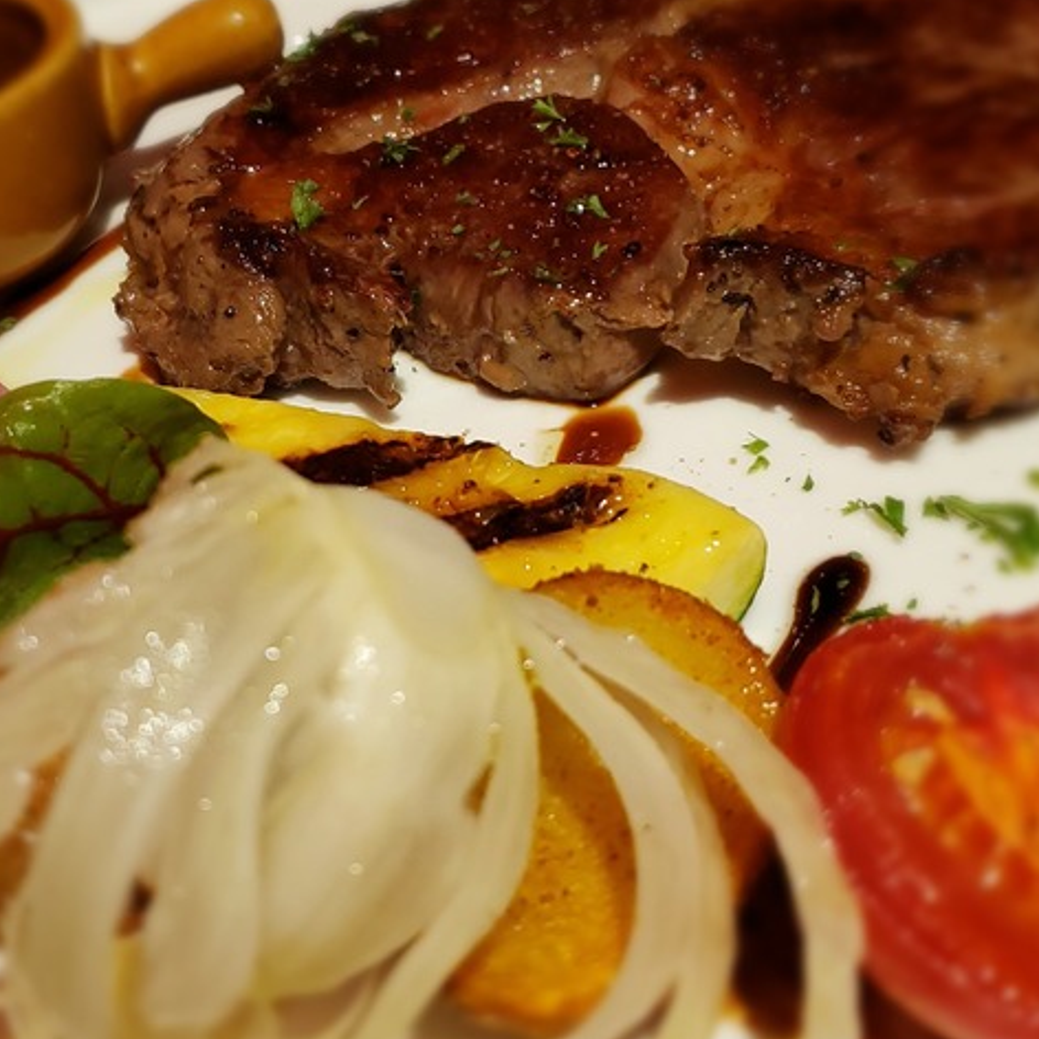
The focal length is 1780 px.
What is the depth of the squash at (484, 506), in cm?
18.9
